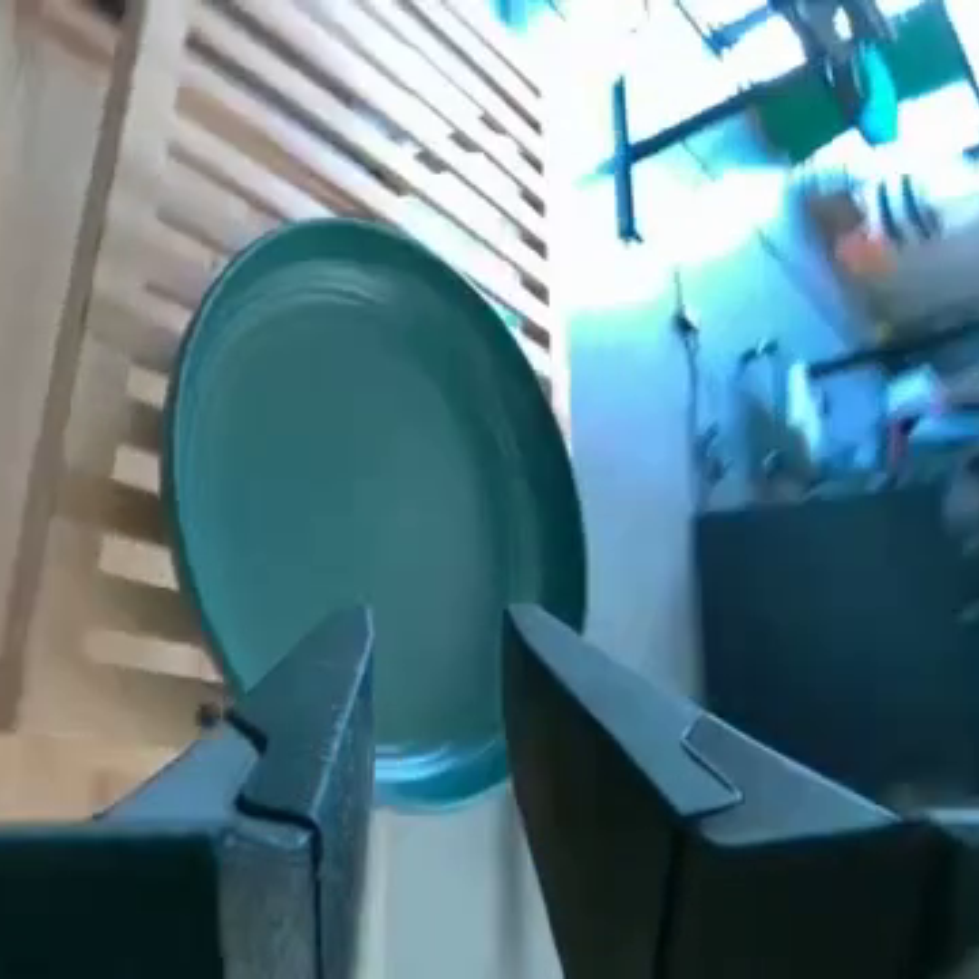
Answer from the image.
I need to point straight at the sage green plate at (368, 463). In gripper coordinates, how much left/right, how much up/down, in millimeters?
left by 12 millimeters and down by 45 millimeters
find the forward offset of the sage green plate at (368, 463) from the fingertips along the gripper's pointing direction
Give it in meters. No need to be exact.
0.20 meters
